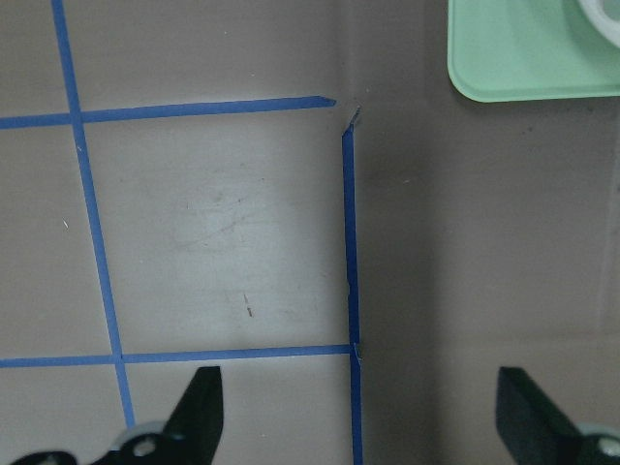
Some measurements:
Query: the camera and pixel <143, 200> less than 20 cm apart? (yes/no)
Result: no
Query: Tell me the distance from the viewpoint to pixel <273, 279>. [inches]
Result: 17 in
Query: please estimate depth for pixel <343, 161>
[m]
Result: 0.40 m
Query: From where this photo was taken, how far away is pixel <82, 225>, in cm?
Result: 42 cm
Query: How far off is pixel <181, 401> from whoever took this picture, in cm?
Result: 12 cm
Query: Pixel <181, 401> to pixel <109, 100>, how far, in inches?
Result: 13 in
